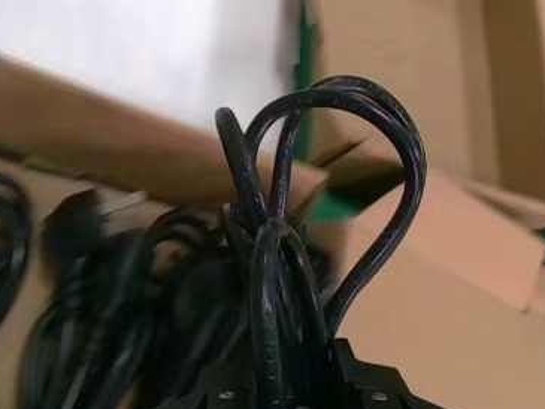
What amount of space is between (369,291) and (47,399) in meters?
0.176

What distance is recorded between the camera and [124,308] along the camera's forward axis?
0.892 ft

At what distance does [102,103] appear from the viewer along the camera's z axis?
0.266m

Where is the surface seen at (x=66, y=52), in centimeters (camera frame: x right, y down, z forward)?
(-11.9, -8.7, 32.6)

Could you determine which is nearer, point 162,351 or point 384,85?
point 162,351

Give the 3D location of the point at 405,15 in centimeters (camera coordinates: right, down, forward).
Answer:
(10.7, -15.1, 45.9)

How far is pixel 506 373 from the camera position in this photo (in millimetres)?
395

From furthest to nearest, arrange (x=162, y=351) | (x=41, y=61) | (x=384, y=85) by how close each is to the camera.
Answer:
(x=384, y=85), (x=41, y=61), (x=162, y=351)

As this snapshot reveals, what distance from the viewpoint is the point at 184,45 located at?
0.364m

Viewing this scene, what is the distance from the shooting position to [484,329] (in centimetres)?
39.3

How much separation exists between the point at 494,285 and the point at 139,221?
0.241 m

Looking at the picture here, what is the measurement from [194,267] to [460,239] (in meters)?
0.178

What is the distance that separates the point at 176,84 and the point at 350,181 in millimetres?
123

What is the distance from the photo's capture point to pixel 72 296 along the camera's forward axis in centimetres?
27.6

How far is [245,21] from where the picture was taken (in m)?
0.391

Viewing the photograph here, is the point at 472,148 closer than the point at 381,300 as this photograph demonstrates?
No

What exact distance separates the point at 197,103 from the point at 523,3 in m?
0.301

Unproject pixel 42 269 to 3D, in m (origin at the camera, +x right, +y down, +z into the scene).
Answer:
(-0.112, 0.031, 0.285)

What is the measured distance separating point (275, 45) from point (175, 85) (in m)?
0.085

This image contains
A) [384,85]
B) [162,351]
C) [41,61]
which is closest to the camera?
[162,351]

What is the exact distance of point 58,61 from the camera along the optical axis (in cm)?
32.3

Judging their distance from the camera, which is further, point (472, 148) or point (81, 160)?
point (472, 148)

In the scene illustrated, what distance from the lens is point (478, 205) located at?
0.360m
